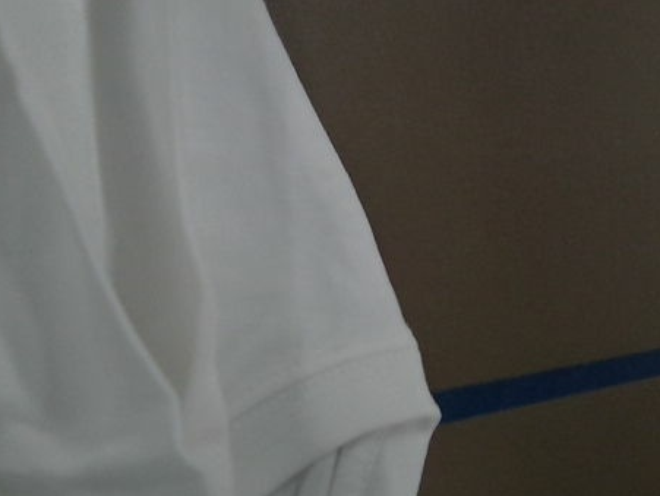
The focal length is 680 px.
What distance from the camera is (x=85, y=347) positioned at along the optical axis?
155 millimetres

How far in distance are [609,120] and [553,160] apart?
4.0 cm

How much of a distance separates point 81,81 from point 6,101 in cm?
1.7

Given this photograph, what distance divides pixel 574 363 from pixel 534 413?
0.086ft

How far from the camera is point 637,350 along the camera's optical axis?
245 mm

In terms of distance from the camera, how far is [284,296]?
7.10 inches

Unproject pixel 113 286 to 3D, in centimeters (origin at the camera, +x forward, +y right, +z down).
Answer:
(16.1, -5.0, 0.9)

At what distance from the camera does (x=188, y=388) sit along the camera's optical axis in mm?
163

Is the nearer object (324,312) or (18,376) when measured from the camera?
(18,376)

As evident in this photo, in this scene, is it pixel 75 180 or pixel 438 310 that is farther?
pixel 438 310

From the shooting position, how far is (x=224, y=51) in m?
0.187

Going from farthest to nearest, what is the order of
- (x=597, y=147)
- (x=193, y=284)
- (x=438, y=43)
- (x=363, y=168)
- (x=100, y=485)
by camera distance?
(x=597, y=147), (x=438, y=43), (x=363, y=168), (x=193, y=284), (x=100, y=485)

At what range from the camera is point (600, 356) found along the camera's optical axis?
23.5 centimetres

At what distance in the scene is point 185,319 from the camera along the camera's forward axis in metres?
0.167

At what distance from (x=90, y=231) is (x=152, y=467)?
5.5cm

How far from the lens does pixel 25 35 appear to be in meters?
0.163

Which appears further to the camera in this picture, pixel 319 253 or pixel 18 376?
pixel 319 253

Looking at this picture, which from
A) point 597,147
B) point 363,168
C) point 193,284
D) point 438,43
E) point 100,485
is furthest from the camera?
point 597,147

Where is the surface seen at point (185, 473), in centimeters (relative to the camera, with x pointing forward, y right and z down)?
(15.6, -3.3, 5.2)

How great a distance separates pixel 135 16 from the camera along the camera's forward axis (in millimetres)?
177

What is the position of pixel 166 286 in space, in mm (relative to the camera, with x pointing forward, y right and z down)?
(166, -39, 9)

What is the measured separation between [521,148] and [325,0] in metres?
0.084
